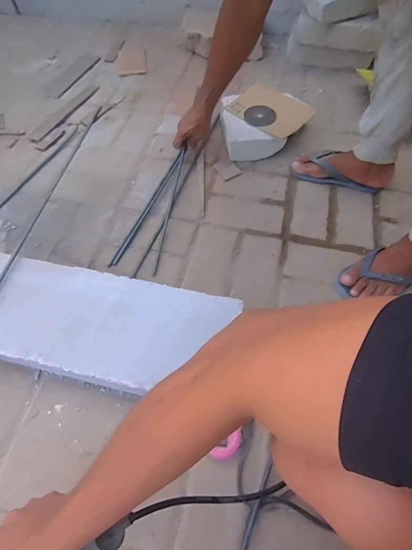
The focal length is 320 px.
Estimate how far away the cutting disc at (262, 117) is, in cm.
88.8
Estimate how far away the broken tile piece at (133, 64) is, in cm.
116.1
